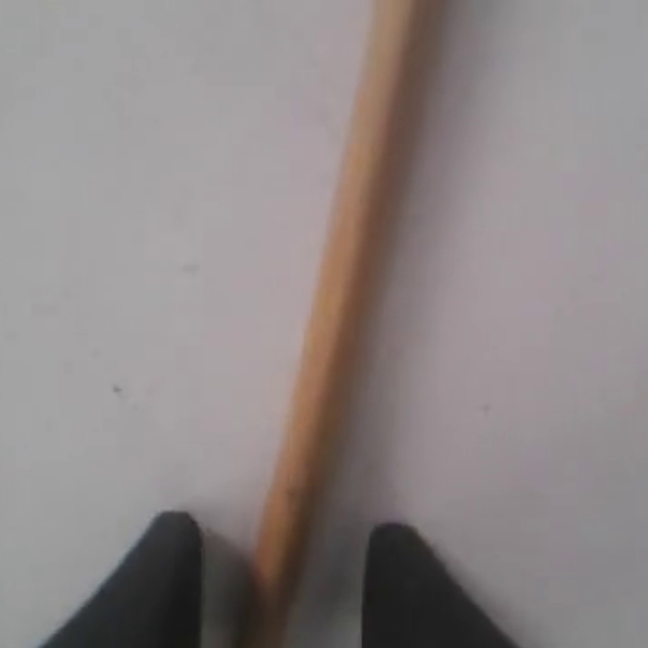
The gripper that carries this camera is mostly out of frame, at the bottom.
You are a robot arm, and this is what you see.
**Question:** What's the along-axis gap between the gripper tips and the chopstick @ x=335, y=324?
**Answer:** 1.2 centimetres

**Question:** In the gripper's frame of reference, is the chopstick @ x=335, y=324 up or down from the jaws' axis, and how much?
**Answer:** 3.9 centimetres up

